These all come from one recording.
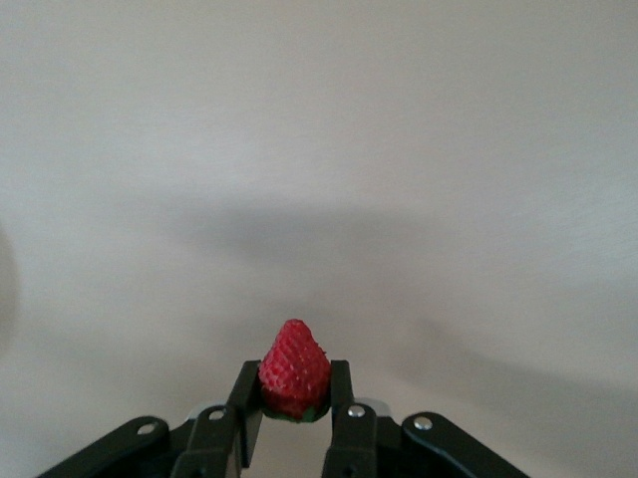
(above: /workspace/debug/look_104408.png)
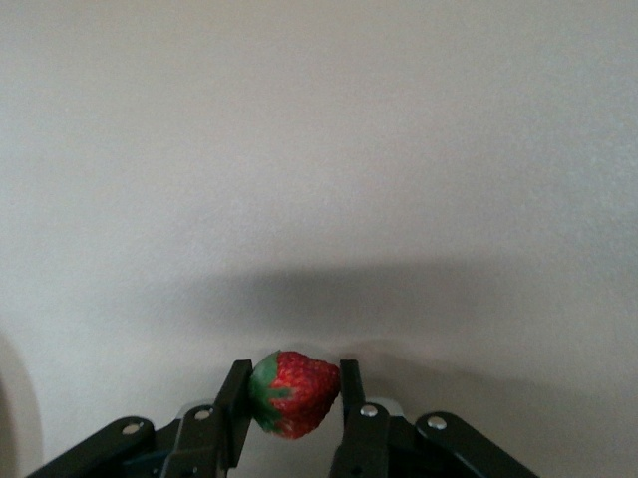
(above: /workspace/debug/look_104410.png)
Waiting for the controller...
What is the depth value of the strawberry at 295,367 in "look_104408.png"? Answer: Roughly 14.1 centimeters from the viewpoint.
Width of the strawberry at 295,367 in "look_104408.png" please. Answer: Looks like 2.8 centimeters.
